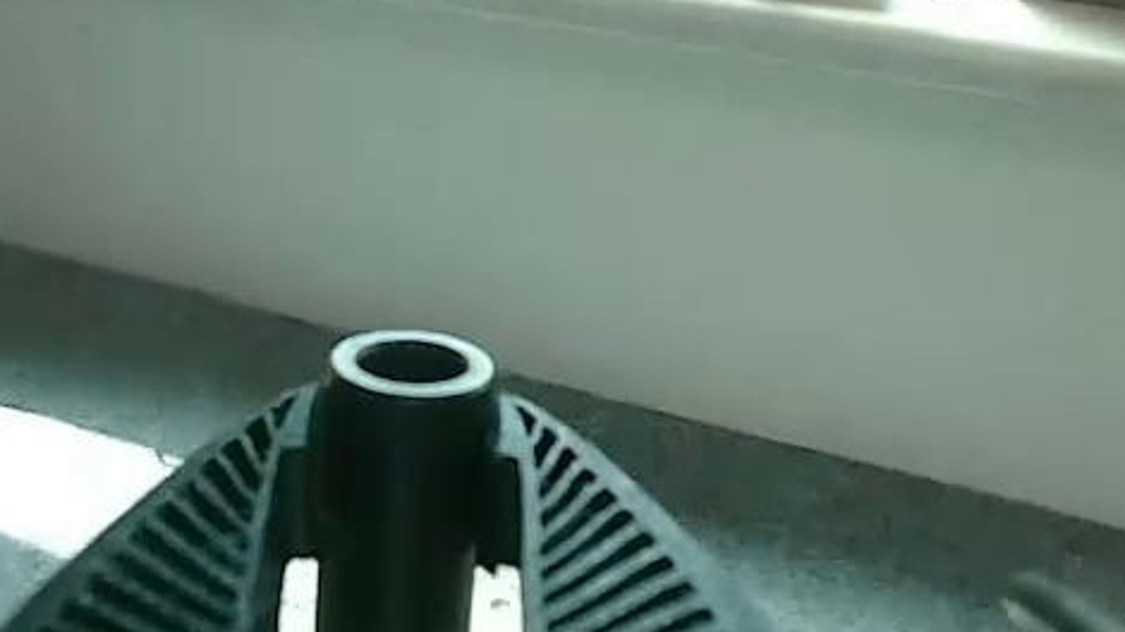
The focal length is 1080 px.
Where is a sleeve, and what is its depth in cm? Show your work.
Position in the image: (408, 515)
Opposite edges: (309, 513), (493, 498)
Apparent span = √((493 − 309)² + (513 − 498)²) = 185 px
Real span ≈ 1.9 cm
Depth = focal length × real span ÷ apparent span = 1080 × 1.9 ÷ 185 = 11.1 cm
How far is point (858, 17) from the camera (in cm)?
49.6
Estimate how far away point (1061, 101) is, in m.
0.487
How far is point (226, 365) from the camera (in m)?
0.642
